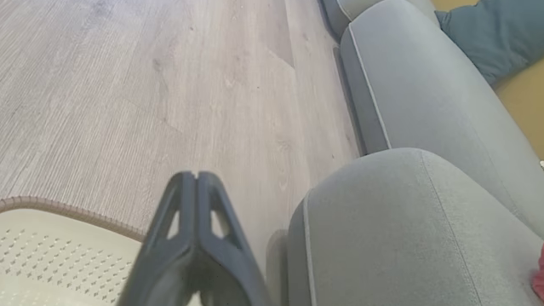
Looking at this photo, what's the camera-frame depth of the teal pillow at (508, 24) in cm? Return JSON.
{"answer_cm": 186.6}

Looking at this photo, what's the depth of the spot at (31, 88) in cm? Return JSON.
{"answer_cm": 61.5}

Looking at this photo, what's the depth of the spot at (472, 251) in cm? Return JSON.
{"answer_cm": 56.6}

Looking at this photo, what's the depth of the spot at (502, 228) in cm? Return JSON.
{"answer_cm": 64.6}

